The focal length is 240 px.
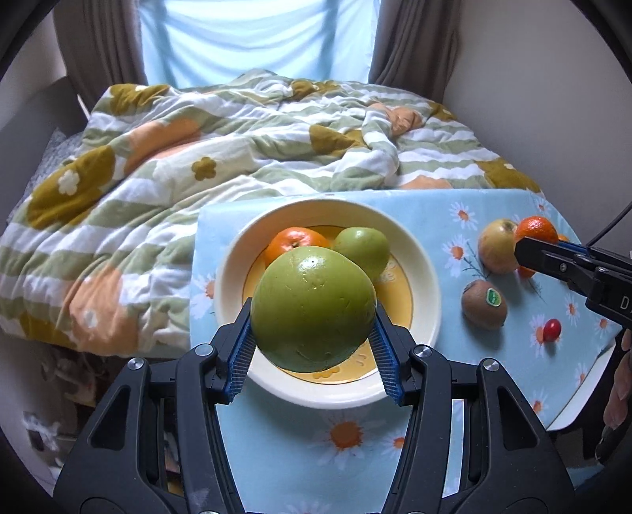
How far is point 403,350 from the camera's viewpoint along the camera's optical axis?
7.7 centimetres

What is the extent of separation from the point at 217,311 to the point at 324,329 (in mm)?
127

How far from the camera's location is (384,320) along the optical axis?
9.7 cm

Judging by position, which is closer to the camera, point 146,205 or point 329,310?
point 329,310

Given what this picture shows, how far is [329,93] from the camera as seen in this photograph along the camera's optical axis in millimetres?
881

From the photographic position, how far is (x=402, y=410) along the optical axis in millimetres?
167

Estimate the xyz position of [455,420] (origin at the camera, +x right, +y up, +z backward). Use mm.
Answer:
(136, -172, -156)

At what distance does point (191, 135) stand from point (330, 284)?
0.745m

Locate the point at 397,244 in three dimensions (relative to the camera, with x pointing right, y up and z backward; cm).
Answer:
(8.6, -0.3, -24.2)

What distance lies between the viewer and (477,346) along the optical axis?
200 millimetres

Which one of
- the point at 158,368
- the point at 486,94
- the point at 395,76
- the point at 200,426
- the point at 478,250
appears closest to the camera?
the point at 200,426

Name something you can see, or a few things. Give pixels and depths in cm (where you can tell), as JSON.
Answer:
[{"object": "kiwi", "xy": [484, 304], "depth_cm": 19.6}, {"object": "cream bowl", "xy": [427, 260], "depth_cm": 21.7}, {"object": "mandarin", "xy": [294, 241]}, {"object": "glossy green apple", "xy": [313, 308], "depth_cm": 8.1}, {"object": "green fruit", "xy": [365, 243], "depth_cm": 20.0}]

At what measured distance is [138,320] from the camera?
1.216 feet

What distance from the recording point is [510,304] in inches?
9.03

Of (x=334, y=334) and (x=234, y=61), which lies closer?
(x=334, y=334)

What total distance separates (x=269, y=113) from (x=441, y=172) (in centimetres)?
56.8

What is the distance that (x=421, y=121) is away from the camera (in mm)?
822

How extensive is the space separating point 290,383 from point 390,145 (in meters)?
0.615
